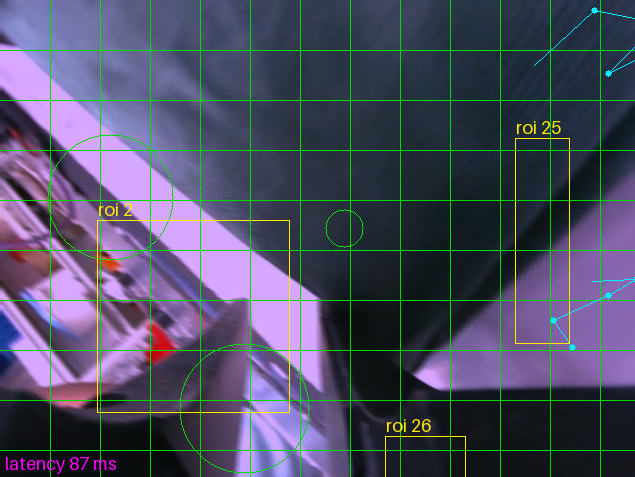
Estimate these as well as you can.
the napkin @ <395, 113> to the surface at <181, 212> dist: 17.1 cm
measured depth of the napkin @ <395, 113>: 7.0 cm
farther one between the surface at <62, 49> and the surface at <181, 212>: the surface at <181, 212>
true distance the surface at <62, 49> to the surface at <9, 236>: 270.9 cm
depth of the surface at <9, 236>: 239.2 cm
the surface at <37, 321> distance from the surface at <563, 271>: 252.1 cm
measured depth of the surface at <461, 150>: 6.5 cm
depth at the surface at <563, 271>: 6.7 cm
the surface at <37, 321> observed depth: 215.8 cm
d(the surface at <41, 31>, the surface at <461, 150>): 15.4 cm
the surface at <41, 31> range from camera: 15.5 cm
